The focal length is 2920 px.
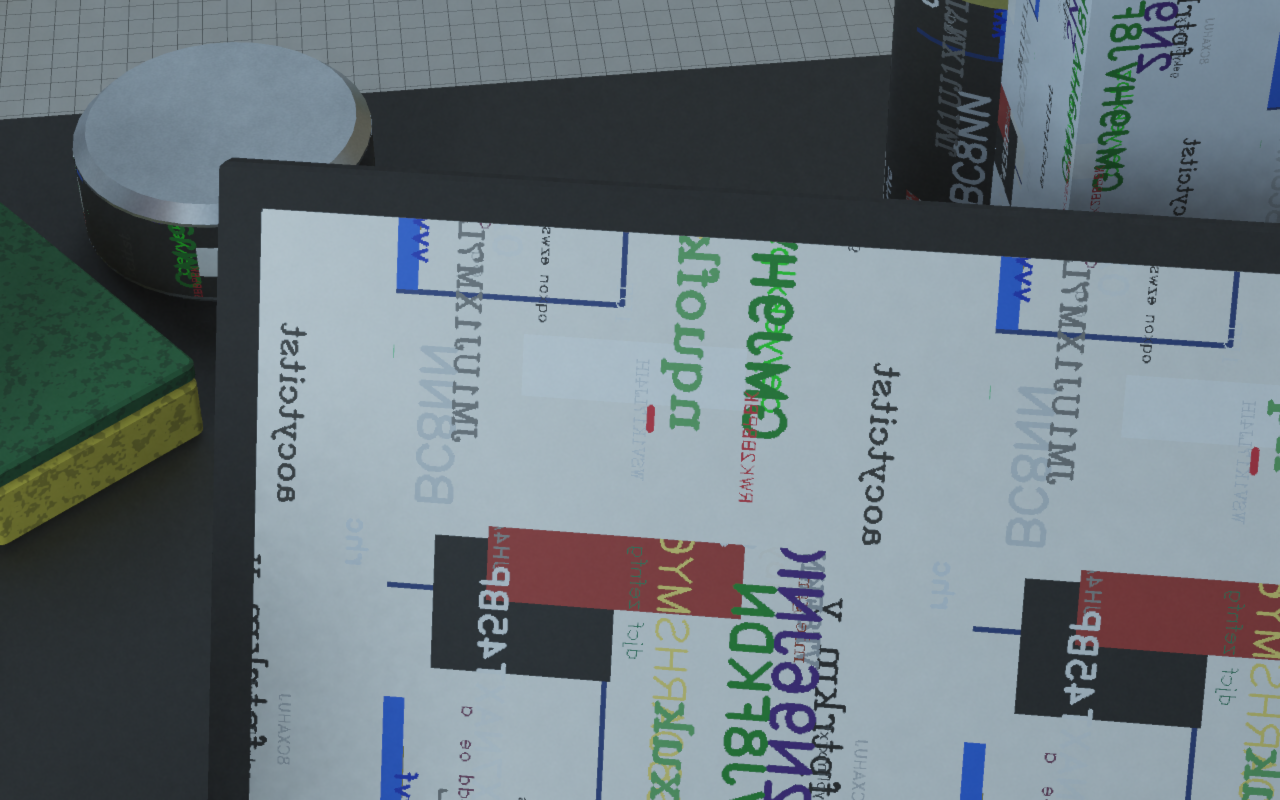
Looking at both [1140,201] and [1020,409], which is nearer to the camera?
[1020,409]

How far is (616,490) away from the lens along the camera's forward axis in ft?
1.942

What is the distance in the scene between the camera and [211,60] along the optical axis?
85.2cm

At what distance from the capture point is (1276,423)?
575 millimetres

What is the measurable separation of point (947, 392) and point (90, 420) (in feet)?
0.869

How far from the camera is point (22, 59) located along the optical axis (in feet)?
6.879

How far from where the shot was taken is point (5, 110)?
205.1 centimetres

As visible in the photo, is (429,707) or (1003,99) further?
(1003,99)

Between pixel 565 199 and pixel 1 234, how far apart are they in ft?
0.913

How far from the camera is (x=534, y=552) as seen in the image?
1.957ft

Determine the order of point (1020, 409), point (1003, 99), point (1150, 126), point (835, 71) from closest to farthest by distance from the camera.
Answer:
point (1020, 409)
point (1150, 126)
point (1003, 99)
point (835, 71)

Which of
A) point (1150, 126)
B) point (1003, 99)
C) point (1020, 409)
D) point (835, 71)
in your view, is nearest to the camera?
point (1020, 409)

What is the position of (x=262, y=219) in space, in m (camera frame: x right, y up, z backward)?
(-0.076, 0.036, -0.588)

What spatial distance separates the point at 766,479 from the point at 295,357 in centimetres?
9.9

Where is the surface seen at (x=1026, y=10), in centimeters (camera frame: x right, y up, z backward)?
(8.8, 8.9, -66.6)

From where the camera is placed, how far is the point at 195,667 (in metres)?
0.722

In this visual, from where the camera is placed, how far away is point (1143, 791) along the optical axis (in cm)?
59.4

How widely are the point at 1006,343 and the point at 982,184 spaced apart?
0.649 feet

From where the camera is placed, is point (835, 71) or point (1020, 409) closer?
point (1020, 409)

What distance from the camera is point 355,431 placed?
23.43 inches

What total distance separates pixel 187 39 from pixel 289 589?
156.0 centimetres

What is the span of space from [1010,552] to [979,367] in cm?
3.8

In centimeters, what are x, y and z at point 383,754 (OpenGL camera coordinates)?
(-5.4, -7.4, -60.9)
